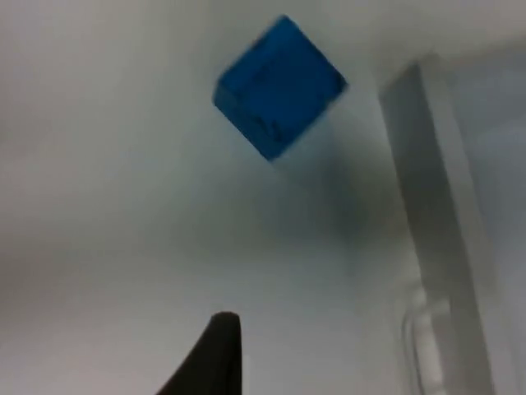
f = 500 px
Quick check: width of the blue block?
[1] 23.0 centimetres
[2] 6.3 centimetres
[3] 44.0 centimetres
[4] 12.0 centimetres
[2]
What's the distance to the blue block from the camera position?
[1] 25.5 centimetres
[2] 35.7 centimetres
[1]
